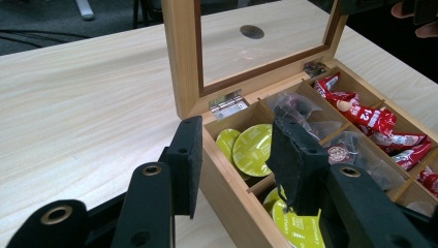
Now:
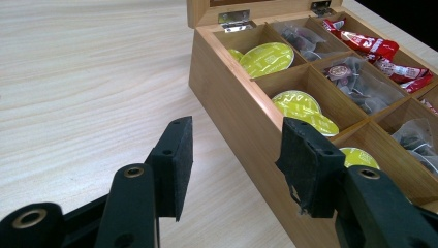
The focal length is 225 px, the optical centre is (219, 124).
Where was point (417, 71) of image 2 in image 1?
[416, 139]
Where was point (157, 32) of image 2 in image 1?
[145, 94]
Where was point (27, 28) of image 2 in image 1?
[7, 108]
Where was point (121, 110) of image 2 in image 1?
hidden
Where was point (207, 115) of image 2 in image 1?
[203, 197]
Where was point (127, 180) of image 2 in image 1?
on the gripper
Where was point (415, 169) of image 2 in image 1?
out of view
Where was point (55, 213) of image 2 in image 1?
on the gripper
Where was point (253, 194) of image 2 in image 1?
out of view
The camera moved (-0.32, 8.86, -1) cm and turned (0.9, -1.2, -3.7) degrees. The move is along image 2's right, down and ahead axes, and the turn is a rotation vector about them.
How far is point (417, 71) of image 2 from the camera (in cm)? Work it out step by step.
In image 1: (416, 139)
Lens distortion: small
With the camera's turn undone = (416, 139) rotated by (-0.9, 1.2, 3.7) degrees = (423, 156)
Disparity in y = 156 − 71 = 85 px
Pixels from centre = 156 − 124 = 32 px
Depth = (focal length × move down − pixels from centre × move ahead) / disparity = (225 × 8.86 − 32 × (-1)) / 85 = (1993.5 − (-32)) / 85 = 2025.5 / 85 = 23.8 cm
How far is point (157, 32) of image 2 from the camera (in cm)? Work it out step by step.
In image 1: (145, 94)
Lens distortion: small
With the camera's turn undone = (145, 94) rotated by (-0.9, 1.2, 3.7) degrees = (152, 93)
Disparity in y = 93 − 32 = 61 px
Pixels from centre = 93 − 124 = -31 px
Depth = (focal length × move down − pixels from centre × move ahead) / disparity = (225 × 8.86 − (-31) × (-1)) / 61 = (1993.5 − 31) / 61 = 1962.5 / 61 = 32.2 cm
